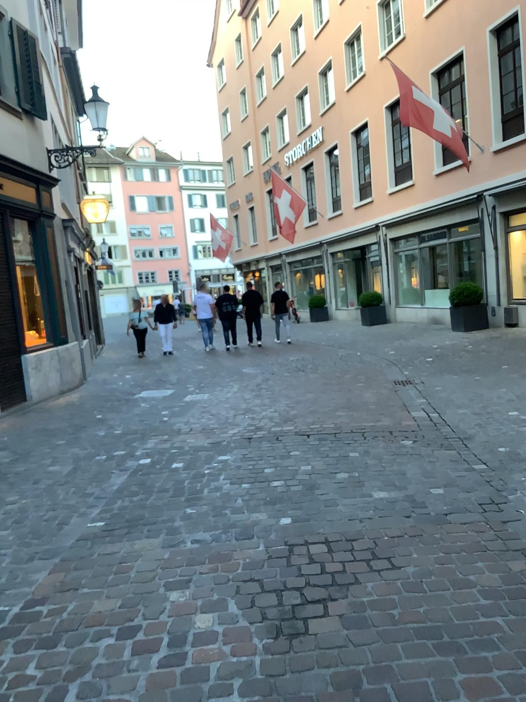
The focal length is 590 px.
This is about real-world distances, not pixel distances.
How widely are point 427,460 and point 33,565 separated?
270 cm

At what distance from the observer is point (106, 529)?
3479mm

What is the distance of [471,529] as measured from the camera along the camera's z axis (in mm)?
3039

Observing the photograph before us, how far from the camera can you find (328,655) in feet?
6.78

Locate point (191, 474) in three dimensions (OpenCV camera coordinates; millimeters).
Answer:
(-524, 981, 4398)

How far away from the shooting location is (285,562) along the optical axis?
281 centimetres

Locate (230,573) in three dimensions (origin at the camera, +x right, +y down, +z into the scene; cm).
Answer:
(-15, 107, 275)

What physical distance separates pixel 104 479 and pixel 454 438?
278cm

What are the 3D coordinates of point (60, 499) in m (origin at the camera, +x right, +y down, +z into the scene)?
(-1.41, 1.09, 4.12)

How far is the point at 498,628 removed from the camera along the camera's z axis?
217 cm

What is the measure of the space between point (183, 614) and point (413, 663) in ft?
3.10

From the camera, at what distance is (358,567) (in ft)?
8.85

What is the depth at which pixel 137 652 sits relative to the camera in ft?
7.21

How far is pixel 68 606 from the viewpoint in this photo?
103 inches

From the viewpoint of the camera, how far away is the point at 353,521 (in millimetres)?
3256
